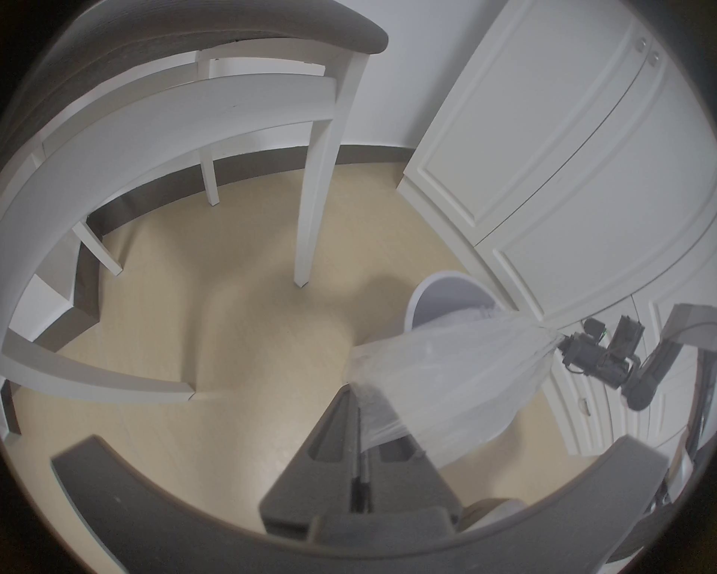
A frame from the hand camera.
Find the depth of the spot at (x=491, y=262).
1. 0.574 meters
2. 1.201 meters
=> 1. 0.574 meters
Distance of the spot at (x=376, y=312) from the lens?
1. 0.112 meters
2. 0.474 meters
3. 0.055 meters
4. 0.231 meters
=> 2. 0.474 meters
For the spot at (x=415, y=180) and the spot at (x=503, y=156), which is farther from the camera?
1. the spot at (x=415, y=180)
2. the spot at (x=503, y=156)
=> 1. the spot at (x=415, y=180)
